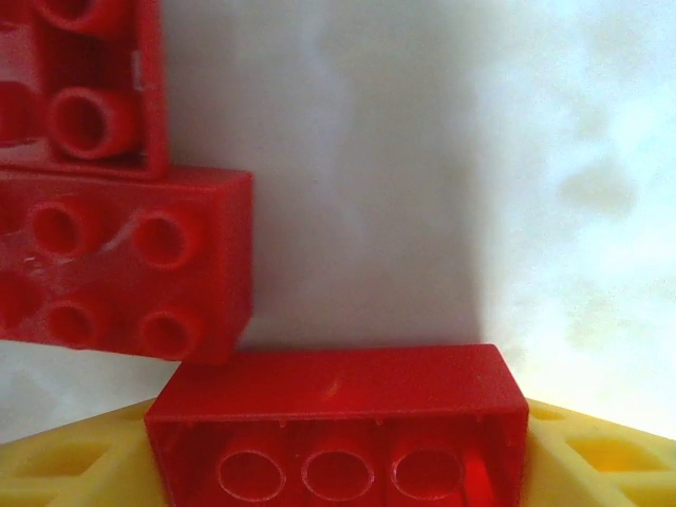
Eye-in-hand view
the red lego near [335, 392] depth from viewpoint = 0.076 m
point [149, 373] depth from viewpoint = 0.098 m
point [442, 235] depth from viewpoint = 0.082 m
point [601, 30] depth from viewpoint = 0.068 m
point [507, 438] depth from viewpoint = 0.072 m
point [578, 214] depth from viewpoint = 0.078 m
